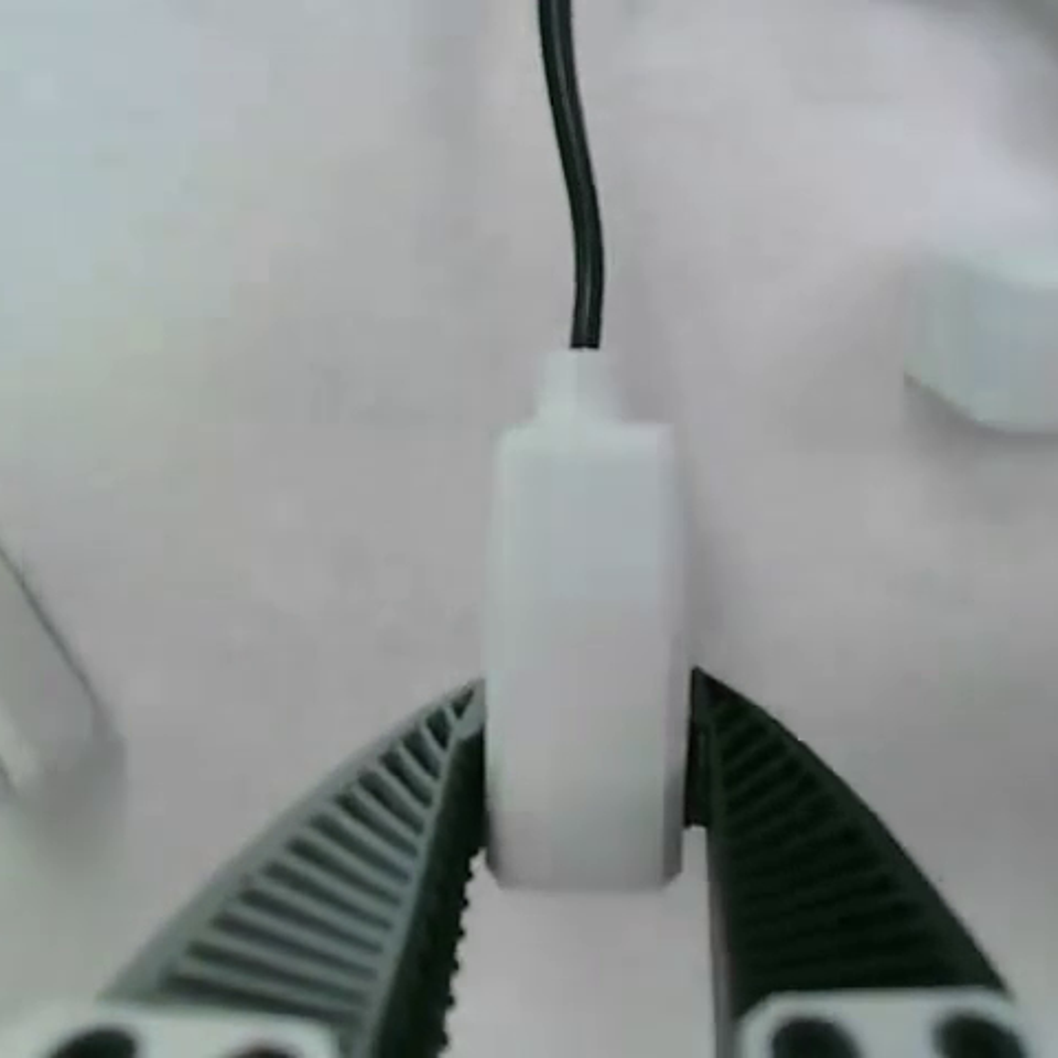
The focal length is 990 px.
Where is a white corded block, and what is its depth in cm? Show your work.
Pixel: (589, 666)
Opposite edges: (488, 620), (682, 620)
Span in the image = 682 - 488 = 194 px
Real span ≈ 2.1 cm
Distance from the camera = focal length * real span / span in the image = 990 * 2.1 / 194 = 10.7 cm
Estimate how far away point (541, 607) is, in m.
0.106
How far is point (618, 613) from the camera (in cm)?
10.6
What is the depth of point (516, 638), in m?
0.107
